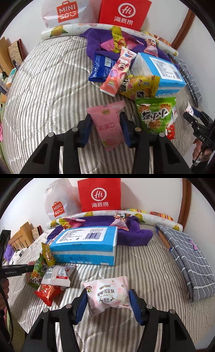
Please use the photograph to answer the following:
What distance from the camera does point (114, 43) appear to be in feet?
0.611

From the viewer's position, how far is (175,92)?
18.9cm

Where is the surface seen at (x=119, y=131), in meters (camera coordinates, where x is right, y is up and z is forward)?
(0.019, -0.055, 0.108)

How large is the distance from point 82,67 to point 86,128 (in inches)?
5.65

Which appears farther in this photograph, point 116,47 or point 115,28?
point 115,28

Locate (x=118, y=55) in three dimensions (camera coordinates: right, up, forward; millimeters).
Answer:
(27, 83, 168)

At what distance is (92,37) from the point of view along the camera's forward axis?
7.72 inches

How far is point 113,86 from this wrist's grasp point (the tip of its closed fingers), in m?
0.047

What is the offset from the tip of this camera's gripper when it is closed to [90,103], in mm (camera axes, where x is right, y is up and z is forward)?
(-26, 16, 9)

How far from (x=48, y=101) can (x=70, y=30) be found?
0.294 metres

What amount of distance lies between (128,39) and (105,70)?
0.412ft

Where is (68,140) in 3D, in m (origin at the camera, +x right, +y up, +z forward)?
(-0.034, -0.043, 0.060)

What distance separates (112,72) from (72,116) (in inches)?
4.05

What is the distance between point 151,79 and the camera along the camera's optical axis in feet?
0.366

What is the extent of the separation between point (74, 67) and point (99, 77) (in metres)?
0.074

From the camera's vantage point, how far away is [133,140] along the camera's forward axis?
0.215 ft

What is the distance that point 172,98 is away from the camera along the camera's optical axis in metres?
0.100

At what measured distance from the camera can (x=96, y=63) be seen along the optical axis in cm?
15.3

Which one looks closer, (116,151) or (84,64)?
(116,151)

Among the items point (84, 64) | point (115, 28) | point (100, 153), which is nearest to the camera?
point (100, 153)

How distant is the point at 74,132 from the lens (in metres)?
0.071

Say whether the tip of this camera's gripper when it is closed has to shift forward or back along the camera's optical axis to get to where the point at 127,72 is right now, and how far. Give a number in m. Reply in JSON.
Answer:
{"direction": "forward", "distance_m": 0.019}

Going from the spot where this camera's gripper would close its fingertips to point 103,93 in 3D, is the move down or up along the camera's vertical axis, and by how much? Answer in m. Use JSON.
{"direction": "up", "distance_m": 0.035}

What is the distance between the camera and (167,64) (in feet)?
0.550

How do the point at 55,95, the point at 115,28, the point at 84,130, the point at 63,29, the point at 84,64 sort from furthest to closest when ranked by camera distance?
the point at 115,28 > the point at 63,29 > the point at 84,64 > the point at 55,95 > the point at 84,130

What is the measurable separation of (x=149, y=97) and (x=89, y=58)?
0.558 ft

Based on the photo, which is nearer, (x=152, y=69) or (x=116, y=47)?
(x=152, y=69)
